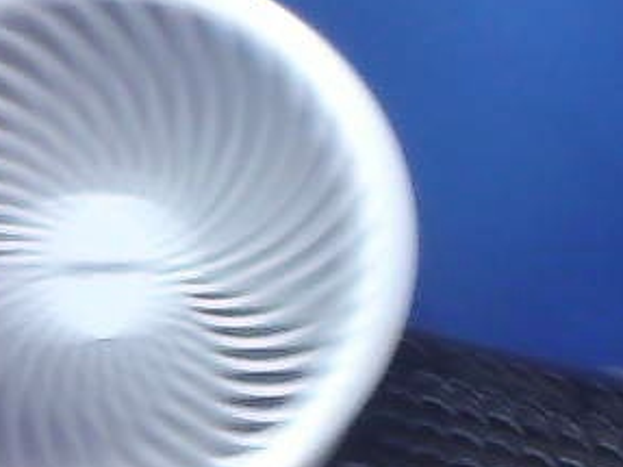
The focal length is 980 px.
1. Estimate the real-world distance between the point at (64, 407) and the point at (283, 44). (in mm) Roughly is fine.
About 129 mm.
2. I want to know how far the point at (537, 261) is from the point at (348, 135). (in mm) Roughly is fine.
About 240 mm.
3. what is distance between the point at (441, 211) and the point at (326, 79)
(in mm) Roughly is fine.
About 224 mm.
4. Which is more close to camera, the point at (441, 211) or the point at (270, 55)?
The point at (270, 55).
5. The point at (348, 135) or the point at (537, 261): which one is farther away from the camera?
The point at (537, 261).
